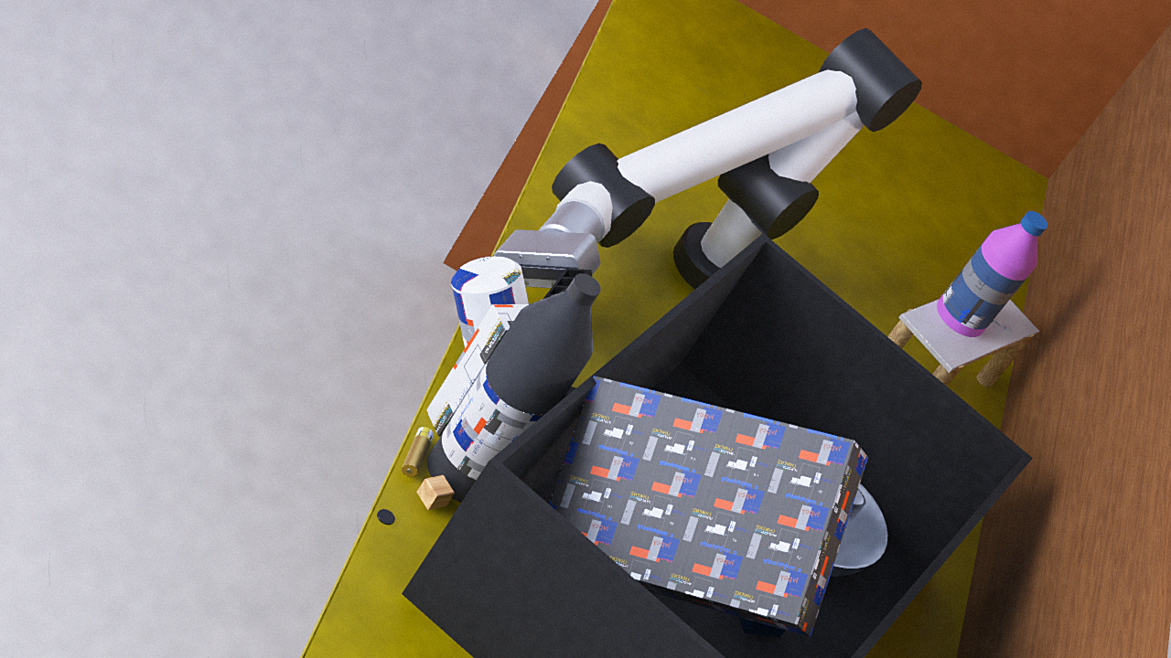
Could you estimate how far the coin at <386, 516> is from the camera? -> That's 281 centimeters.
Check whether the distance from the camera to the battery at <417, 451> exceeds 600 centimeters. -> no
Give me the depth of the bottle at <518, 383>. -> It's 276 centimeters away.
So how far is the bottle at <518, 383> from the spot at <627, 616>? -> Somewhere around 30 centimeters.
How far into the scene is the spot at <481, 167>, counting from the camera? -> Somewhere near 443 centimeters.
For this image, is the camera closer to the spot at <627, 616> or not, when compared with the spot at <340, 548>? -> yes
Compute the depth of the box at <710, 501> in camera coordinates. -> Around 268 centimeters.
